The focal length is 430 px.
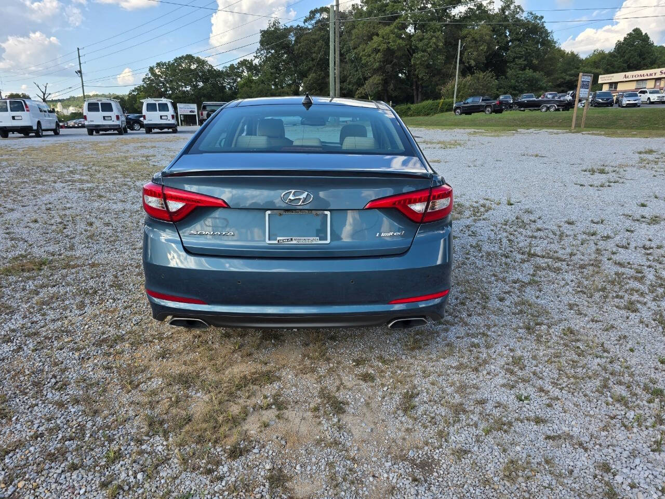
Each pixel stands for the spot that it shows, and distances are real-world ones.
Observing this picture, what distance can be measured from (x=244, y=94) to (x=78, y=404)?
74204 millimetres

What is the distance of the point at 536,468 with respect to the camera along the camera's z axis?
6.26ft

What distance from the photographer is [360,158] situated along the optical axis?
95.6 inches

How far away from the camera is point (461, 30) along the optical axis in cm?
6488

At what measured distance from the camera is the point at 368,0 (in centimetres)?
6794

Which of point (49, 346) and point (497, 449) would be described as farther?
point (49, 346)

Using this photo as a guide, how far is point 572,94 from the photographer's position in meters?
40.3

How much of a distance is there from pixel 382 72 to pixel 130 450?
6605 cm

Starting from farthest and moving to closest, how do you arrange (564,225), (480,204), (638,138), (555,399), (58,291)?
(638,138) → (480,204) → (564,225) → (58,291) → (555,399)

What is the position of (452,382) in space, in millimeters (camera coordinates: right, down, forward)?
(706, 782, 2518)

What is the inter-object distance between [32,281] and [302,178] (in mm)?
3108

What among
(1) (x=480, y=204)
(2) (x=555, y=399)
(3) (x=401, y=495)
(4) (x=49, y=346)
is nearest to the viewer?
(3) (x=401, y=495)

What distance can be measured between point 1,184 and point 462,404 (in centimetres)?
956

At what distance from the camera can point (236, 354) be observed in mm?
2793

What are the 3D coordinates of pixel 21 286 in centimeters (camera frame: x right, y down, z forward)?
(-272, 32, 373)

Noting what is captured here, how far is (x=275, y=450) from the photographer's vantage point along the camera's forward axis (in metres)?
2.02

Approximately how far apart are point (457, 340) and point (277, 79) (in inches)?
3137

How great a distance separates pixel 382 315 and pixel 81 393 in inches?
68.1

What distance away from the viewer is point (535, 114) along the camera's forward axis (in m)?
32.1

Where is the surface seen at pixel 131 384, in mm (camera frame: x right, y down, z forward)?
(-1163, 782, 2469)

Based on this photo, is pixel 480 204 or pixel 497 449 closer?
pixel 497 449

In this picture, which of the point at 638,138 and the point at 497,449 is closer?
the point at 497,449

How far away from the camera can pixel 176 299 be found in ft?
7.66
